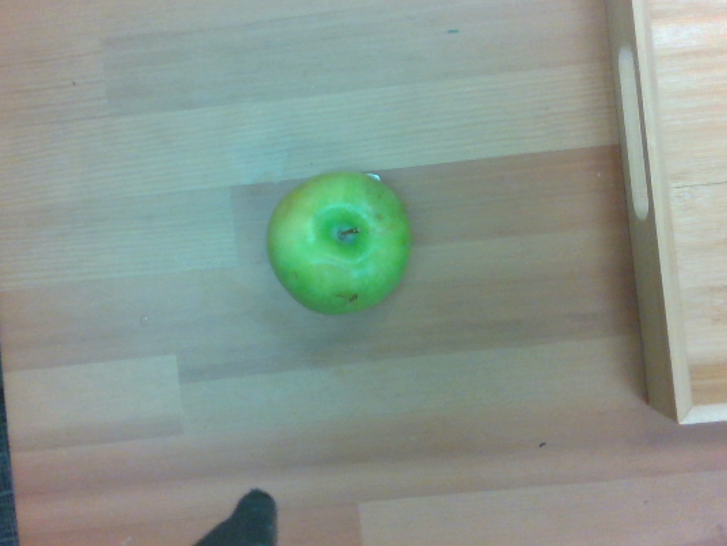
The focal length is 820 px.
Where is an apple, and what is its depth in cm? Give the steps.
Location: (339, 231)
Opposite edges: (267, 243), (409, 243)
Span in the image = 409 - 267 = 142 px
Real span ≈ 6.4 cm
Distance from the camera = focal length * real span / span in the image = 820 * 6.4 / 142 = 37.0 cm
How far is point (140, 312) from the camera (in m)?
0.409
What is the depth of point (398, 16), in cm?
41.5
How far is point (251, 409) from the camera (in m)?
0.406
